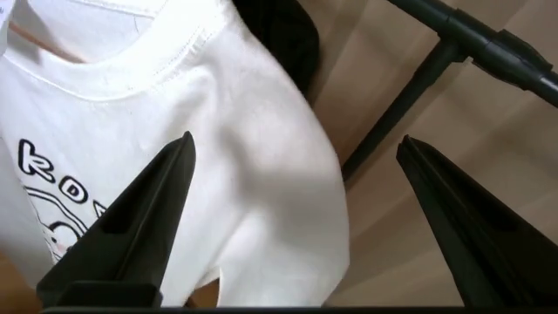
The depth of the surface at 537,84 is 232 mm.
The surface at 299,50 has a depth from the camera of 520 mm.
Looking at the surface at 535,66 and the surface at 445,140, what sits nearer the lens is the surface at 535,66.
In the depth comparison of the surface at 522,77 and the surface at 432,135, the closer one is the surface at 522,77.
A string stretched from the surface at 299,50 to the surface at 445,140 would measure 329 mm.
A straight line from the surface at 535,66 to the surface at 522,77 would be 11 mm long.
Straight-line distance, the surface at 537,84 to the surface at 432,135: 323 mm.
